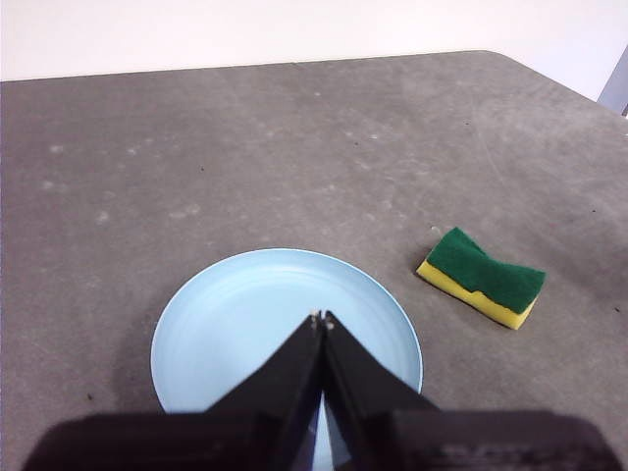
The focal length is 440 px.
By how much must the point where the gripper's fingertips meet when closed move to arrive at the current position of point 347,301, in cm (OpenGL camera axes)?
(2.4, -3.2, -26.8)

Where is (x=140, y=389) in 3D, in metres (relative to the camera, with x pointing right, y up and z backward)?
(-0.129, -0.109, -0.320)

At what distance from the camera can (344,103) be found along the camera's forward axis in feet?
2.428

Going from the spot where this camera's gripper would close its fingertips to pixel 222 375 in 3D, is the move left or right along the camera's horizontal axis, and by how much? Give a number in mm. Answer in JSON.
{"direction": "left", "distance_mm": 74}

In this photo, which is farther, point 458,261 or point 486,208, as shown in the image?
point 486,208

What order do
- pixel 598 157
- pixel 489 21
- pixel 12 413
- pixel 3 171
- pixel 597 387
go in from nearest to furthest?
pixel 12 413 < pixel 597 387 < pixel 3 171 < pixel 598 157 < pixel 489 21

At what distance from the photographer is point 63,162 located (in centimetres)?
50.3

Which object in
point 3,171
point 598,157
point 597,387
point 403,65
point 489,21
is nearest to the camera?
point 597,387

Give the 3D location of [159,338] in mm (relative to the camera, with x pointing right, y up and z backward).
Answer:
(-118, -74, -326)

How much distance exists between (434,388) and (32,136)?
52.3 cm

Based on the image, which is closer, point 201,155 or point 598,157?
point 201,155

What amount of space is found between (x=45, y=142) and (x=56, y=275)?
223mm

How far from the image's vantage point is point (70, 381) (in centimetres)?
31.6

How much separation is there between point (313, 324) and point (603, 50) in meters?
1.585

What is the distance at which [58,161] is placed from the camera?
1.651ft

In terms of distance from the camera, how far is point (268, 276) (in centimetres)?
40.7

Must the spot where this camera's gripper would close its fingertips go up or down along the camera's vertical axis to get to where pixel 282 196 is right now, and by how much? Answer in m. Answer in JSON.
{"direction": "up", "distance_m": 0.073}

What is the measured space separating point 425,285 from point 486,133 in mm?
397

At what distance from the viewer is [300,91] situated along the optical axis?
0.746 meters

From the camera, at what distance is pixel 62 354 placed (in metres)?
0.330

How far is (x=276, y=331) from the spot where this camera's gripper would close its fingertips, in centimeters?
24.5

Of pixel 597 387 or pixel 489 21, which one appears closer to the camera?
pixel 597 387

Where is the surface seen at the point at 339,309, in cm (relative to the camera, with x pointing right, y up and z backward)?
(1.5, -6.5, -39.5)

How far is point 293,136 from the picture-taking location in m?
0.631

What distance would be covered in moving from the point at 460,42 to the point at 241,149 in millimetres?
692

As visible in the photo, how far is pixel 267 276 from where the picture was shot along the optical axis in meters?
0.407

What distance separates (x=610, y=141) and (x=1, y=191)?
0.910m
